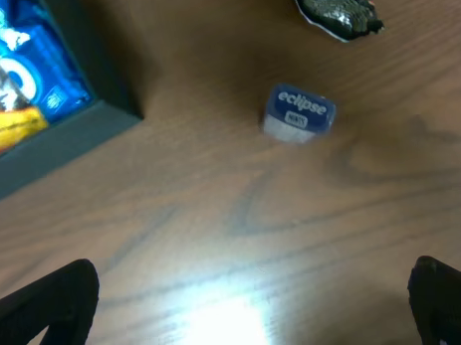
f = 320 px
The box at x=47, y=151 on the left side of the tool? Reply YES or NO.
YES.
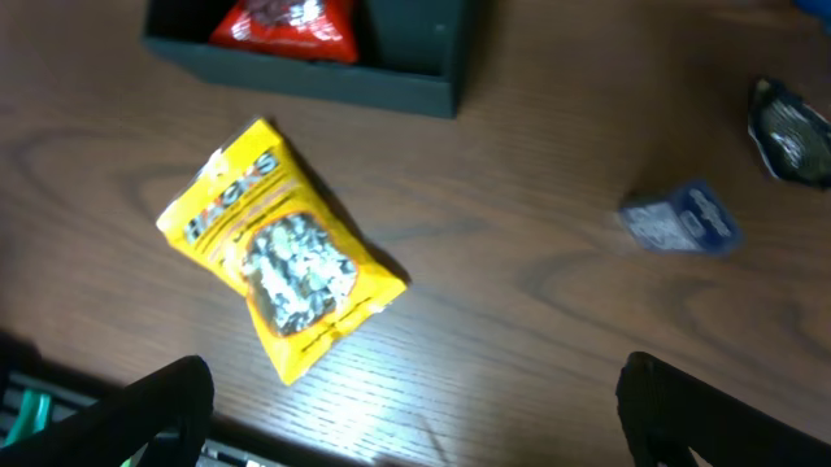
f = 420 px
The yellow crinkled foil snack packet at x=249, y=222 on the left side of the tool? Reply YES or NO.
YES.
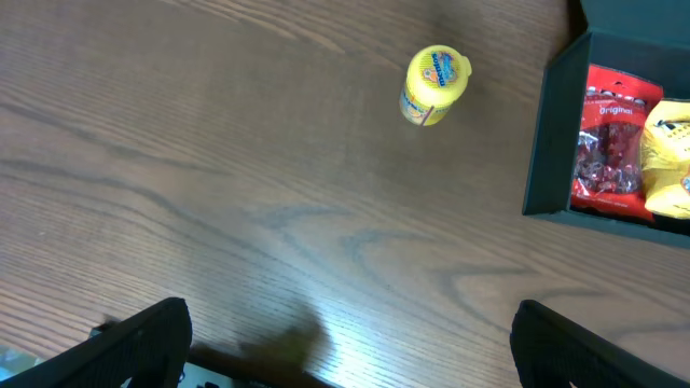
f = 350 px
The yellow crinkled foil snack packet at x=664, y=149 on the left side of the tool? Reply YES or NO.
NO.
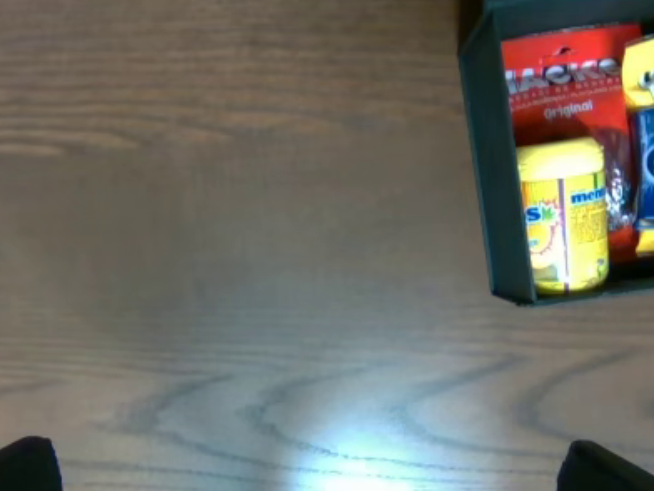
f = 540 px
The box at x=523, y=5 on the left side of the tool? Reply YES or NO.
NO.
